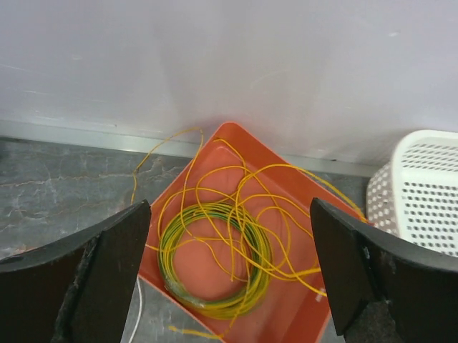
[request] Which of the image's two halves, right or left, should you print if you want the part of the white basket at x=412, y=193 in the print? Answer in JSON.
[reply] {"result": "right"}
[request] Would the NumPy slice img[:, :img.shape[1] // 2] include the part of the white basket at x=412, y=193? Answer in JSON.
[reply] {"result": "no"}
